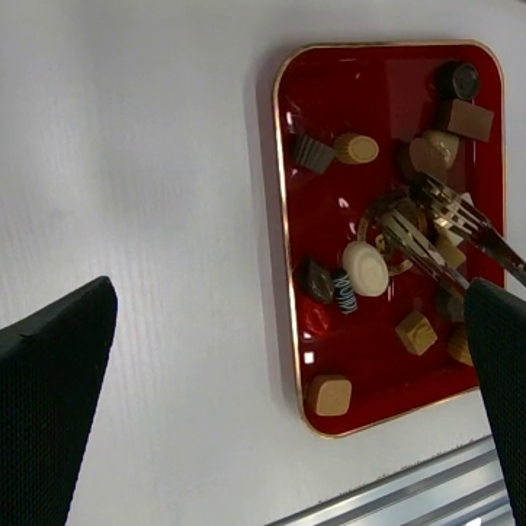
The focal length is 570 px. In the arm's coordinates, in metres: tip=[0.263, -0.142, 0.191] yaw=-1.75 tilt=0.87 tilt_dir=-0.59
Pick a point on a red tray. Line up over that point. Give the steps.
Red tray: pixel (374, 90)
Where the gripper would land: (149, 230)
Error right in the image ≈ 0.138 m
Error up in the image ≈ 0.082 m
Image right, in the arm's axes = (cos(yaw), sin(yaw)) = (cos(-1.75), sin(-1.75)) = (-0.178, -0.984)
Image up, in the arm's axes = (-sin(yaw), cos(yaw)) = (0.984, -0.178)
Move = error right × image right + error up × image up = 0.138 × (-0.178, -0.984) + 0.082 × (0.984, -0.178) = (0.056, -0.150) m
Target = tip + move = (0.263, -0.142) + (0.056, -0.150) = (0.319, -0.292) m
Length of the move = √(0.056² + (-0.150)²) = 0.160 m
Lined up already (within 0.02 m)? 0.160 ≥ 0.02, so no
